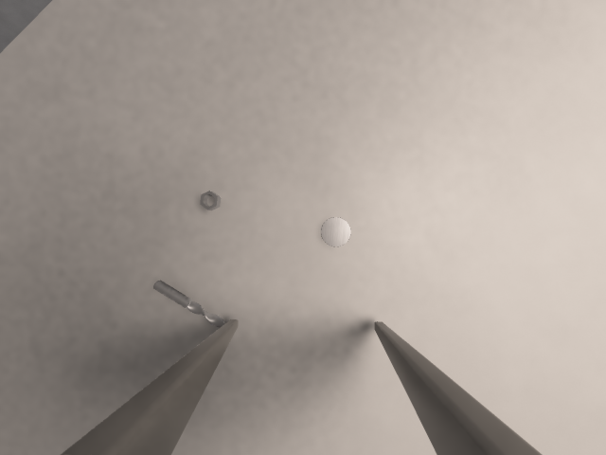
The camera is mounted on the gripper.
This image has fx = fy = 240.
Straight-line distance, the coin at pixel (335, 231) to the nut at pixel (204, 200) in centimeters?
10.3 centimetres
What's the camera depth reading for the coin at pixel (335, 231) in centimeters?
17.7 centimetres
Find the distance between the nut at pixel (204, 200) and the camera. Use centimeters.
18.1 centimetres
